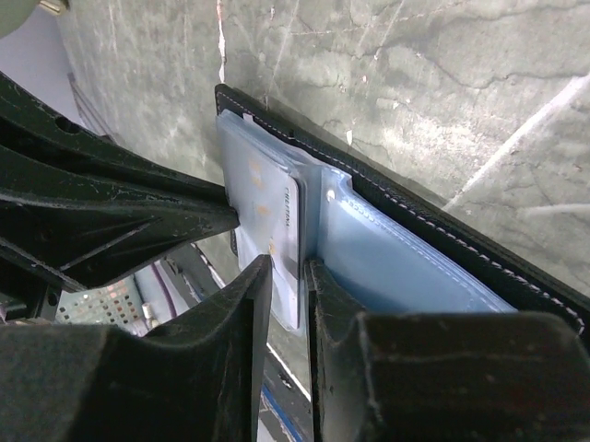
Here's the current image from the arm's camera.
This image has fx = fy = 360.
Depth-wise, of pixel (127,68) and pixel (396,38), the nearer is pixel (396,38).
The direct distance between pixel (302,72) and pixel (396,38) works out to 4.0 cm.
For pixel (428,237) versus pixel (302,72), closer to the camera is pixel (428,237).
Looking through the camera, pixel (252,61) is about 14.3 cm away.
